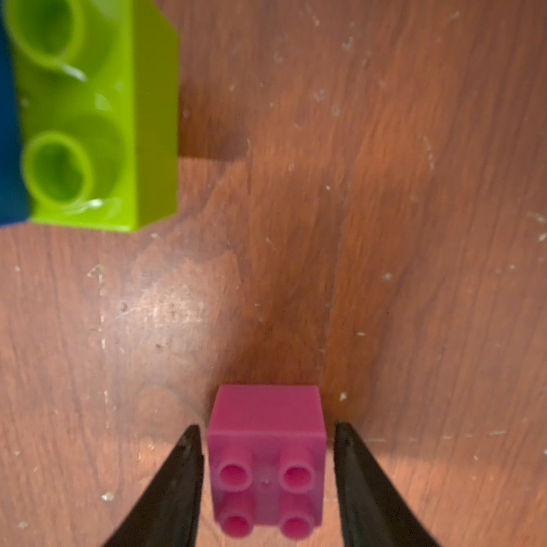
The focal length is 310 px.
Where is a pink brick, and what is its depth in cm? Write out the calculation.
Pixel: (265, 467)
Edges: (208, 461), (325, 463)
Size in the image = √((325 − 208)² + (463 − 461)²) = 117 px
Physical size ≈ 3.1 cm
Depth = focal length × physical size / size in the image = 310 × 3.1 / 117 = 8.2 cm
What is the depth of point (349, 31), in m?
0.07
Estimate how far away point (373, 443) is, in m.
0.11
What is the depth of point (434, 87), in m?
0.08
